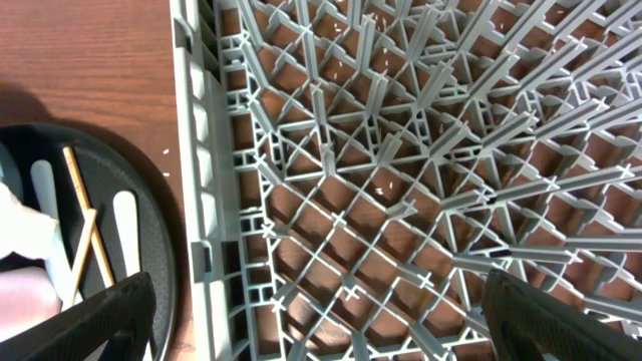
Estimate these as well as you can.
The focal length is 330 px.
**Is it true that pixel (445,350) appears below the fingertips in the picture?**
Yes

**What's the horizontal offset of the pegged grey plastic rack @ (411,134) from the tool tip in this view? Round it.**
4 inches to the right

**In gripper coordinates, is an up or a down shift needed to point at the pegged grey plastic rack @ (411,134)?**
Down

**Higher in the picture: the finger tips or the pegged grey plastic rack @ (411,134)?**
The pegged grey plastic rack @ (411,134)

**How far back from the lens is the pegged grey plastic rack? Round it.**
Around 13 inches

